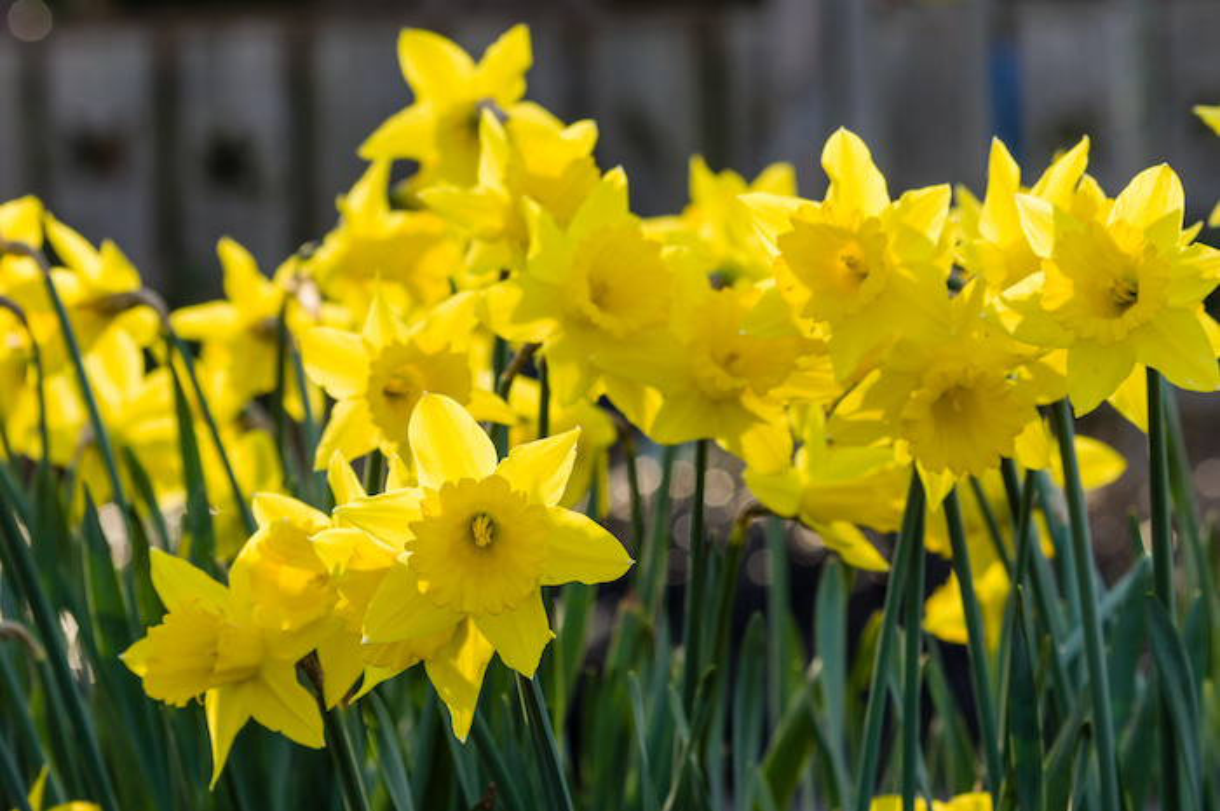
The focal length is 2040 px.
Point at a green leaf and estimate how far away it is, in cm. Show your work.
Pixel: (194, 487)
Opposite edges: (171, 365), (208, 572)
Size in pixels = sqrt((208 - 171)^2 + (572 - 365)^2) = 210 px
Physical size ≈ 8.4 cm
Distance = focal length * physical size / size in pixels = 2040 * 8.4 / 210 = 81.6 cm
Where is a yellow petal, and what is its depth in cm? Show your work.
Pixel: (460, 674)
Opposite edges: (455, 736), (466, 620)
Size in pixels = sqrt((466 - 455)^2 + (736 - 620)^2) = 117 px
Physical size ≈ 3.7 cm
Distance = focal length * physical size / size in pixels = 2040 * 3.7 / 117 = 64.5 cm
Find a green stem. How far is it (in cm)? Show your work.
Pixel: (976, 644)
Opposite edges: (952, 490), (997, 794)
Size in pixels = sqrt((997 - 952)^2 + (794 - 490)^2) = 307 px
Physical size ≈ 10.7 cm
Distance = focal length * physical size / size in pixels = 2040 * 10.7 / 307 = 71.1 cm
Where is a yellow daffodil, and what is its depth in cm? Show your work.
Pixel: (481, 538)
Opposite edges: (415, 408), (541, 656)
Size in pixels = sqrt((541 - 415)^2 + (656 - 408)^2) = 278 px
Physical size ≈ 8.4 cm
Distance = focal length * physical size / size in pixels = 2040 * 8.4 / 278 = 61.6 cm
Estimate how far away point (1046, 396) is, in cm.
66.2
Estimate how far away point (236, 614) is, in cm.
67.2
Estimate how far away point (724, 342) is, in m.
0.72
